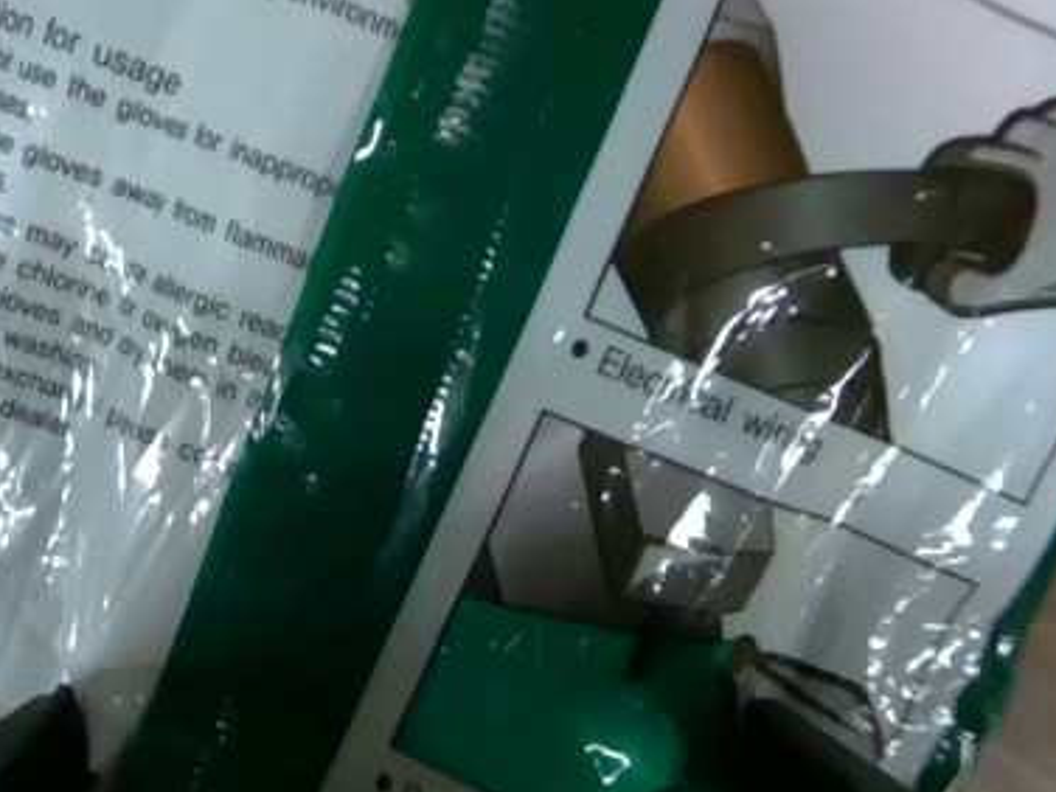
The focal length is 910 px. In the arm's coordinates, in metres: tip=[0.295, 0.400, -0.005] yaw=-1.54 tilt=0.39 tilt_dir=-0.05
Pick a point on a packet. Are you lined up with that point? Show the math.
Packet: pixel (464, 307)
Where the gripper would land: (408, 741)
Error right in the image ≈ 0.004 m
Error up in the image ≈ 0.045 m
Image right, in the arm's axes = (cos(yaw), sin(yaw)) = (cos(-1.54), sin(-1.54)) = (0.031, -1.000)
Image up, in the arm's axes = (-sin(yaw), cos(yaw)) = (1.000, 0.031)
Move = error right × image right + error up × image up = 0.004 × (0.031, -1.000) + 0.045 × (1.000, 0.031) = (0.045, -0.003) m
Goal = tip + move = (0.295, 0.400) + (0.045, -0.003) = (0.340, 0.397) m
Length of the move = √(0.045² + (-0.003)²) = 0.045 m
Lined up (within 0.02 m)? 0.045 ≥ 0.02, so no
